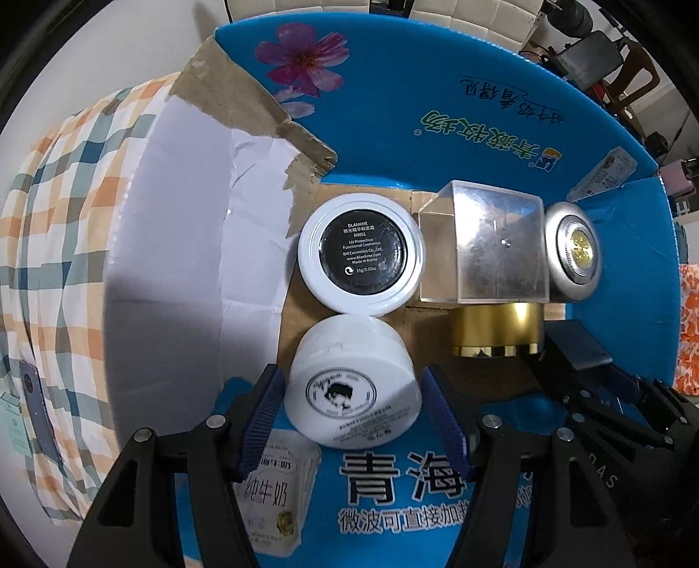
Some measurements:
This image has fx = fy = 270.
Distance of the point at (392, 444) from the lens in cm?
approximately 14.5 cm
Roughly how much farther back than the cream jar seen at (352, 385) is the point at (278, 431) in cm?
approximately 2.8 cm
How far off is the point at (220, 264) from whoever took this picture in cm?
approximately 13.3 cm
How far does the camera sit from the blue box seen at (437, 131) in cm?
approximately 13.4 cm
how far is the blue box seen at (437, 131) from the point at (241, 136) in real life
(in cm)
approximately 11.4 cm
